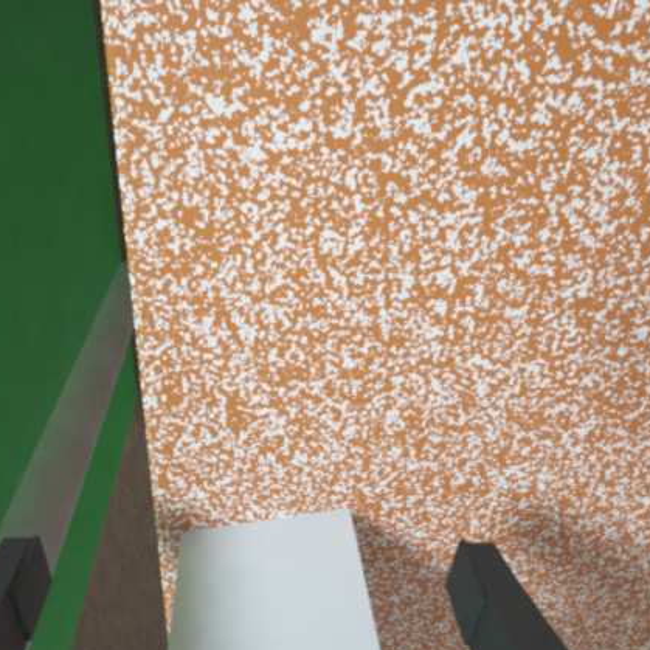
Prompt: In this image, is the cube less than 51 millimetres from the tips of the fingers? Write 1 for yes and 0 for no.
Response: 1

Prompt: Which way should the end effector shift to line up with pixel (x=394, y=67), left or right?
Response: I'm going with right.

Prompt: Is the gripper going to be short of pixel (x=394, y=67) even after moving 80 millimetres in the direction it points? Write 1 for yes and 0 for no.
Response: 0

